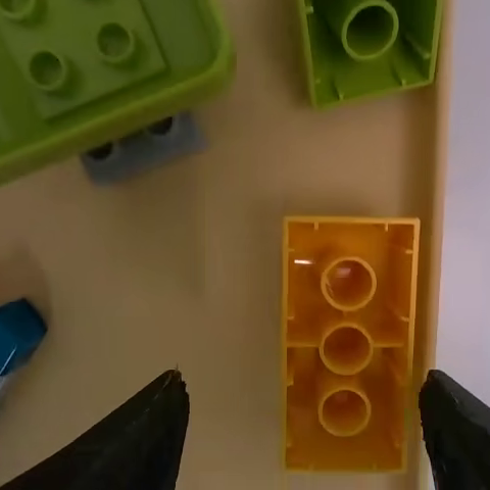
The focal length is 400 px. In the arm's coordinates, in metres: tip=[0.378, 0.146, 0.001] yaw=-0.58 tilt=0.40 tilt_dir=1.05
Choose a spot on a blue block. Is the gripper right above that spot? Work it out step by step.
Blue block: at (7, 335)
Spot straight below the gripper: (301, 385)
Gap right in the picture ≈ -0.078 m
Gap up in the picture ≈ 0.013 m
Picture right, in the arm's axes = (cos(yaw), sin(yaw)) = (cos(-0.58), sin(-0.58)) = (0.836, -0.548)
Picture up, in the arm's axes = (-sin(yaw), cos(yaw)) = (0.548, 0.836)
Move = gap right * picture right + gap up * picture up = -0.078 * (0.836, -0.548) + 0.013 * (0.548, 0.836) = (-0.058, 0.054) m
New position = tip + move = (0.378, 0.146) + (-0.058, 0.054) = (0.320, 0.200) m
Distance to move = sqrt((-0.058)^2 + 0.054^2) = 0.079 m
Lined up (within 0.02 m)? 0.079 >= 0.02, so no
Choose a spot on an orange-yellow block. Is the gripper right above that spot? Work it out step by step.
Orange-yellow block: at (346, 342)
Spot straight below the gripper: (301, 385)
Gap right in the picture ≈ 0.011 m
Gap up in the picture ≈ 0.011 m
Picture right, in the arm's axes = (cos(yaw), sin(yaw)) = (cos(-0.58), sin(-0.58)) = (0.836, -0.548)
Picture up, in the arm's axes = (-sin(yaw), cos(yaw)) = (0.548, 0.836)
Move = gap right * picture right + gap up * picture up = 0.011 * (0.836, -0.548) + 0.011 * (0.548, 0.836) = (0.015, 0.003) m
New position = tip + move = (0.378, 0.146) + (0.015, 0.003) = (0.393, 0.149) m
Distance to move = sqrt(0.015^2 + 0.003^2) = 0.015 m
Lined up (within 0.02 m)? 0.015 < 0.02, so yes
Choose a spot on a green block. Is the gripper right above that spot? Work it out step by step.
Green block: at (374, 52)
Spot straight below the gripper: (301, 385)
Gap right in the picture ≈ 0.018 m
Gap up in the picture ≈ 0.081 m
Picture right, in the arm's axes = (cos(yaw), sin(yaw)) = (cos(-0.58), sin(-0.58)) = (0.836, -0.548)
Picture up, in the arm's axes = (-sin(yaw), cos(yaw)) = (0.548, 0.836)
Move = gap right * picture right + gap up * picture up = 0.018 * (0.836, -0.548) + 0.081 * (0.548, 0.836) = (0.059, 0.058) m
New position = tip + move = (0.378, 0.146) + (0.059, 0.058) = (0.437, 0.204) m
Distance to move = sqrt(0.059^2 + 0.058^2) = 0.083 m
Lined up (within 0.02 m)? 0.083 >= 0.02, so no
